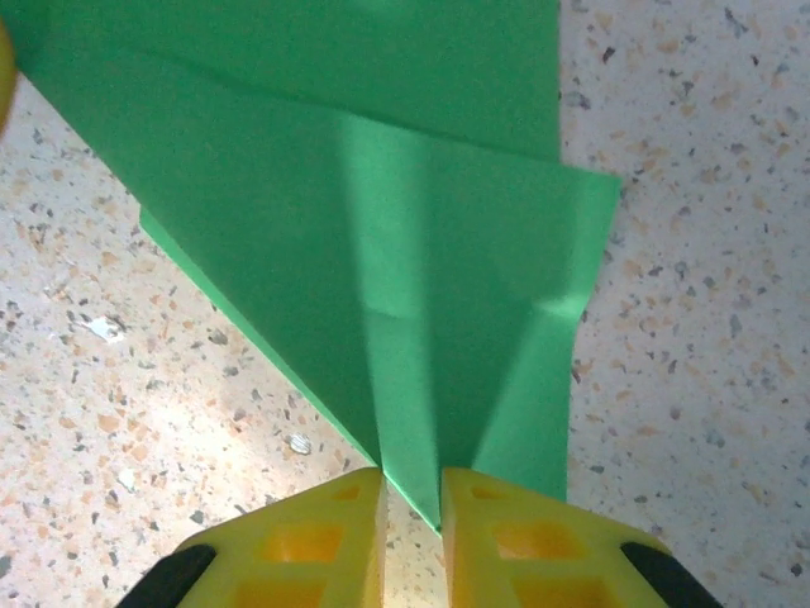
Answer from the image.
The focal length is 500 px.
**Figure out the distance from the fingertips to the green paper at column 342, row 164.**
6.7 cm

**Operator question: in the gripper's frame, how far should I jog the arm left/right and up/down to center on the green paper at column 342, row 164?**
left 1.5 cm / up 5.4 cm

